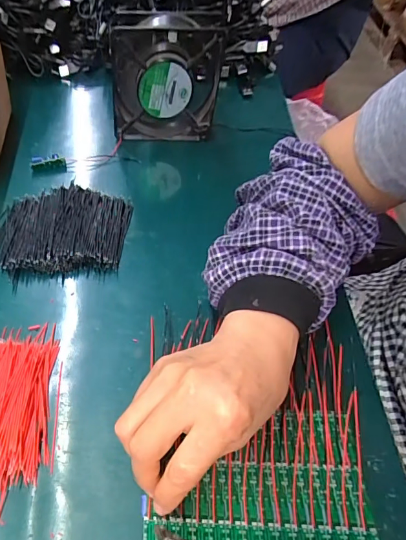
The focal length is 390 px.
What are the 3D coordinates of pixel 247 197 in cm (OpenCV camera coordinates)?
(3.4, -6.0, 39.8)

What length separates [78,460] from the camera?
26.1 centimetres

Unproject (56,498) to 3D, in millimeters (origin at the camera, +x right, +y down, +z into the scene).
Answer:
(-104, 164, 240)

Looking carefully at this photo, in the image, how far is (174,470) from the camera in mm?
209

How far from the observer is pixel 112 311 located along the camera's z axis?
0.357 meters

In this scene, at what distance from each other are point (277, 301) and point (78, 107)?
43.0 cm

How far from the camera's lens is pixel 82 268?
1.249 ft

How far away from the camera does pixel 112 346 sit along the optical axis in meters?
0.332

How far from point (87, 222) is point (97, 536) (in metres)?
0.290

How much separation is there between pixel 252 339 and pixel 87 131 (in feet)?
1.286

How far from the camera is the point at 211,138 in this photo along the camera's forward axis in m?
0.541

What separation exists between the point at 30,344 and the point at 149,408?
0.142m

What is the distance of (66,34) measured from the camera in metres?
0.604

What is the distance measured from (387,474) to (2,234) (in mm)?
405

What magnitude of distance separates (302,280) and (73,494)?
0.227 m

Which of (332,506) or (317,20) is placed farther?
(317,20)

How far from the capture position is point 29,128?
51.8 centimetres

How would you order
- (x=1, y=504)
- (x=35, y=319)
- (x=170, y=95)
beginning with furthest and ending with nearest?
(x=170, y=95)
(x=35, y=319)
(x=1, y=504)

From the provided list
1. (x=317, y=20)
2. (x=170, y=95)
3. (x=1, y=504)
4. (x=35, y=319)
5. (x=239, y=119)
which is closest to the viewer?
(x=1, y=504)

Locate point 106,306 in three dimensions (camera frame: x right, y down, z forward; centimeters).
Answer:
(-9.3, 3.7, 35.9)

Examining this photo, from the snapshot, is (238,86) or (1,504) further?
(238,86)

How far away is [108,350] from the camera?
0.329 m

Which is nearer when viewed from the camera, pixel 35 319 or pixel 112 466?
pixel 112 466
